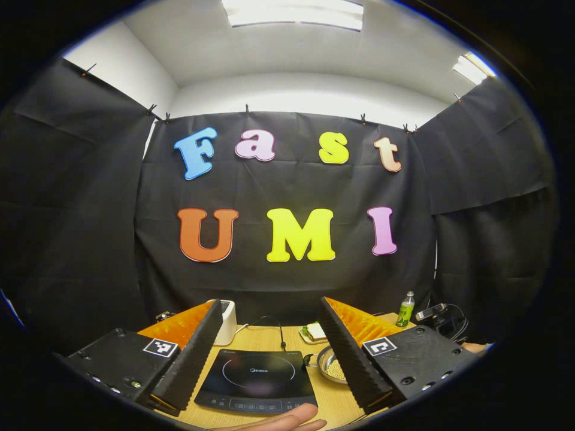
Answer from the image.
**Not the pixel distance, the real one: how far is pixel (406, 259) from the white wall seen at (305, 96) in centimeters?**
157.2 centimeters

**between the white wall seen at (305, 96) and pixel (423, 278) which is further from camera**
The white wall seen at (305, 96)

**Say which is more distant from the camera: pixel (406, 259) or pixel (112, 234).**
Pixel (406, 259)

**Give the 3D distance separating pixel (423, 278) and pixel (178, 99). In centimeters, please.**
270.0 centimeters

**What depth does the camera see pixel (178, 99) at in centimeters?**
143.1 centimeters

